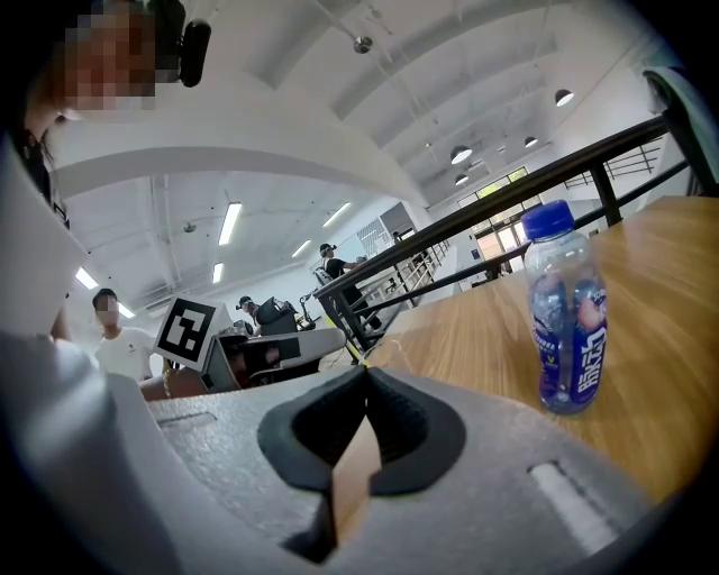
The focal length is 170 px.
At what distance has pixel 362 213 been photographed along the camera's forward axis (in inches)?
225.01

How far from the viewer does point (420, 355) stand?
0.371 meters

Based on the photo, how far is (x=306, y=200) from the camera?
4557 millimetres

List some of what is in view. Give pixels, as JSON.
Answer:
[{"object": "bottle", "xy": [566, 315]}]

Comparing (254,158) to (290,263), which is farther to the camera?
(290,263)

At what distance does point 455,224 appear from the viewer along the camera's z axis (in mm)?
600

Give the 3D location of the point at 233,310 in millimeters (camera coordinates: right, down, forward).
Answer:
(-4484, 936, 5092)

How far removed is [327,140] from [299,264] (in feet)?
16.761

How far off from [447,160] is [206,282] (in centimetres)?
976.4

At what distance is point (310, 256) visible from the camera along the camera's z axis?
634.0cm

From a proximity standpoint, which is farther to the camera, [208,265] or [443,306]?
[208,265]

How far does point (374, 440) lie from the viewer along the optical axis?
0.682 feet

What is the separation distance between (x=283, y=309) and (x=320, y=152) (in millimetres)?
1802

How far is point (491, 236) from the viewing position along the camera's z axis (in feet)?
18.144

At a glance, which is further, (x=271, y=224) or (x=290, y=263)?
(x=290, y=263)

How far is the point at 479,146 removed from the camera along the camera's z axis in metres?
4.143

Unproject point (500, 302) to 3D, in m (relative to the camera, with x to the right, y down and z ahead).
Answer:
(0.362, 0.049, 0.368)

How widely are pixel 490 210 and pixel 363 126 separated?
13.296 feet
